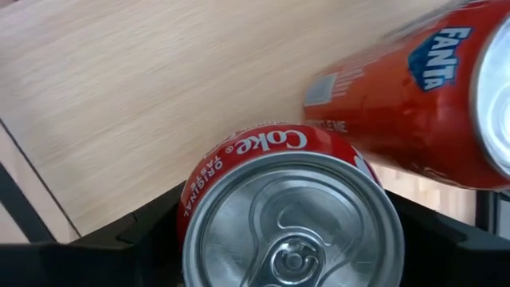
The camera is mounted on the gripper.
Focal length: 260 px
Question: If a tracker's offset is estimated x minus true x (rightward positive), and it put the estimate on the Coke can at (291, 215) when the truth was the Fanta can at (421, 95), is the offset negative or positive?
A: negative B: positive
Answer: A

Question: Would a coin placed midway between the Fanta can at (421, 95) and the Coke can at (291, 215) be on the right of the Coke can at (291, 215) in the photo?
A: no B: yes
Answer: B

